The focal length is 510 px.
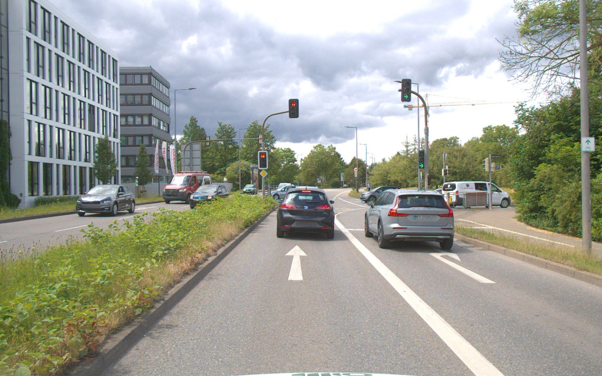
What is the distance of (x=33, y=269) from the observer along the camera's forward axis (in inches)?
234

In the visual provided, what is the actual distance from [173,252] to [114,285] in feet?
11.9

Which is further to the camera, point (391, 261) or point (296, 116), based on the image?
point (296, 116)

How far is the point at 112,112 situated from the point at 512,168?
180 feet

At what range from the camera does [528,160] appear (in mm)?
23232

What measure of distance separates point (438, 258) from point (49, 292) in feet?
27.3

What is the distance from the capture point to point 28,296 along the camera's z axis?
4.52m

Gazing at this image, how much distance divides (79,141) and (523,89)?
50281 millimetres

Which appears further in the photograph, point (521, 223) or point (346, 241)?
point (521, 223)

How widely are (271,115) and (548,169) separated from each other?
18138 mm

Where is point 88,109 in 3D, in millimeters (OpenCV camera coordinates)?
(-24375, -8584, 58483)

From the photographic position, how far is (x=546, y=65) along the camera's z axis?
16470 mm

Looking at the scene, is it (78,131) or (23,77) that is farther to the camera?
(78,131)

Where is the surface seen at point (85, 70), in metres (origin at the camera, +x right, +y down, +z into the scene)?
(-24.43, -12.73, 57.97)

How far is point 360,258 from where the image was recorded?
36.5 feet

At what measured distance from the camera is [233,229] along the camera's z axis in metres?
14.3

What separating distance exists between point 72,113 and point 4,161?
12.1 metres

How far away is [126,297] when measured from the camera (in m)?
5.78

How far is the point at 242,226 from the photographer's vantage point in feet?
52.3

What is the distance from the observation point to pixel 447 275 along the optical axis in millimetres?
9191

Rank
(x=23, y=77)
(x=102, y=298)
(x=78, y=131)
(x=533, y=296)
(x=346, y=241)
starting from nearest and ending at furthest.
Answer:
(x=102, y=298), (x=533, y=296), (x=346, y=241), (x=23, y=77), (x=78, y=131)

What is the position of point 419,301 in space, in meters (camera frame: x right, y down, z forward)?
(1.66, 1.51, 7.12)

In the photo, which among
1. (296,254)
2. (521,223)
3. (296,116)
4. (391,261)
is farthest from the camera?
(296,116)
